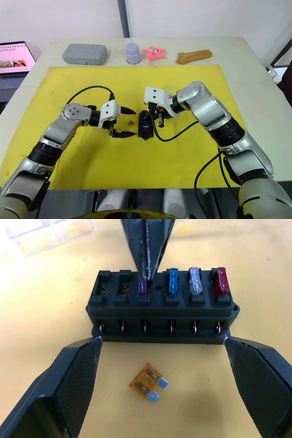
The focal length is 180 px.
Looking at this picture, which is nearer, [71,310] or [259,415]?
[259,415]

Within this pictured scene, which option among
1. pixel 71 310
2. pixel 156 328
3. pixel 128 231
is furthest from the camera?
pixel 71 310

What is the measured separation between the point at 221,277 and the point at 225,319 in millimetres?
25

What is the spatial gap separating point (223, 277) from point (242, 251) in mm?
91

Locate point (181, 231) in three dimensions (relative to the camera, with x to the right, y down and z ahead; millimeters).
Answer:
(41, -109, 203)

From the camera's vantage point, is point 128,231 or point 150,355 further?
point 150,355

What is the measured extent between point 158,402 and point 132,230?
3.92 inches

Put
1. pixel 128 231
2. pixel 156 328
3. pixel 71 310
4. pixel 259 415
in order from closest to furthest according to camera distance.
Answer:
1. pixel 259 415
2. pixel 128 231
3. pixel 156 328
4. pixel 71 310

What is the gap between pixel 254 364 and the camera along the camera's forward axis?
73mm

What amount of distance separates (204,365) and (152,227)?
0.288 feet

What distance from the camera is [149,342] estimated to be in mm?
128

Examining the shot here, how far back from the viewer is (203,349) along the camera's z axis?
0.402 feet

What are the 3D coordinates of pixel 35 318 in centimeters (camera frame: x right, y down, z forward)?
(-9.2, -0.7, 14.9)

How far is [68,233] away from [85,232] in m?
0.02

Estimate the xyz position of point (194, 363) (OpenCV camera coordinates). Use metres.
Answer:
(0.032, 0.024, 0.118)

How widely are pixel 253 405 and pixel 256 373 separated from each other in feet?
0.05

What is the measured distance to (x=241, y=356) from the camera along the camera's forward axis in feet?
0.28

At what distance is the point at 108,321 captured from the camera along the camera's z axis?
0.12 meters

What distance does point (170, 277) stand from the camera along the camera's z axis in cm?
11.2

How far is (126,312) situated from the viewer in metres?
0.11

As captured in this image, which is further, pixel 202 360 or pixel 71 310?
pixel 71 310

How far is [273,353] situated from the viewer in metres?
0.07

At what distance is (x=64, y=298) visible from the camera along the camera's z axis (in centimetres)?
15.9
